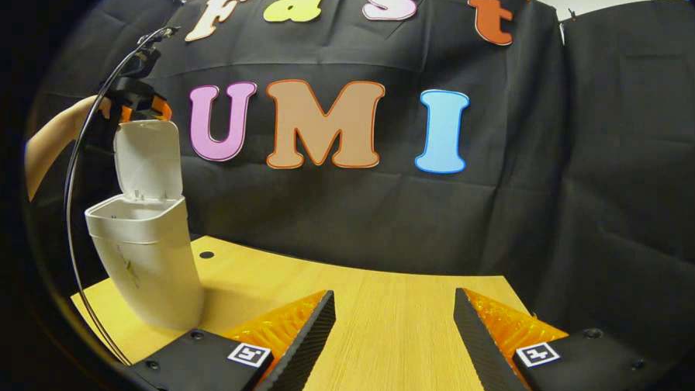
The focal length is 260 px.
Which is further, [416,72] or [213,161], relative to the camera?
[213,161]

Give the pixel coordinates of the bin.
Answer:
[151,270]

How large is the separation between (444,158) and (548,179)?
431mm

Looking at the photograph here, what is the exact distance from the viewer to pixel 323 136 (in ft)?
2.57

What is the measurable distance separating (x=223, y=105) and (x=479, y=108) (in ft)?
2.87

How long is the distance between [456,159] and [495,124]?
7.79 inches

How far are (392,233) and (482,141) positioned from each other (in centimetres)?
46.1

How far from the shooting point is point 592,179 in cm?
60.6

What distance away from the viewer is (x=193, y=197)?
2.816 feet

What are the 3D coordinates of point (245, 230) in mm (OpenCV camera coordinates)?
(-391, 146, 908)

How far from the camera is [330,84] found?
2.429 ft

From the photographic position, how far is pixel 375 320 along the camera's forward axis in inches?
21.13

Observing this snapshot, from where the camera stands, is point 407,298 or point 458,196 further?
point 458,196

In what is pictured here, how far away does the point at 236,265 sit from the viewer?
0.77m

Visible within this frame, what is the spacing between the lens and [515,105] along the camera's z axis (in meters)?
0.68

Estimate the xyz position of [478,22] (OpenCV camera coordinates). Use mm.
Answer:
(446, -746, 646)

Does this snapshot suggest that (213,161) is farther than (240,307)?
Yes

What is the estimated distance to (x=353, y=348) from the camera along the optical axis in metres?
0.43
